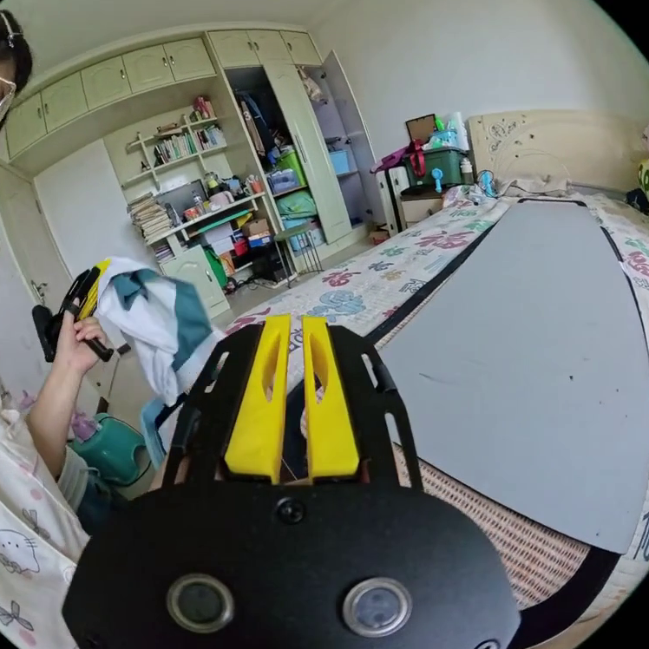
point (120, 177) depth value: 266.5 cm
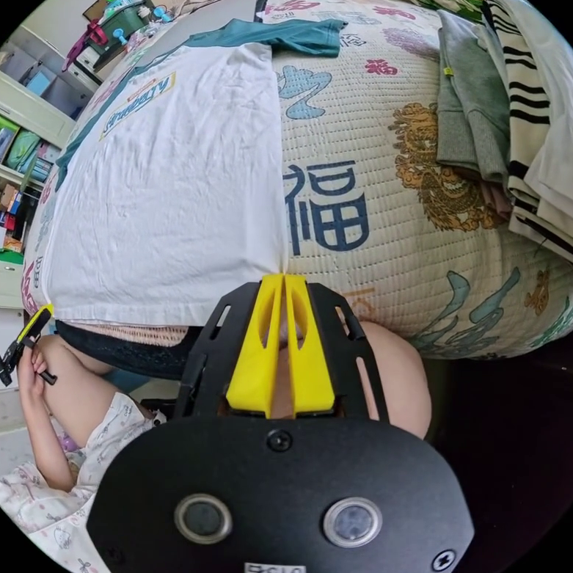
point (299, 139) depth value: 27.7 cm
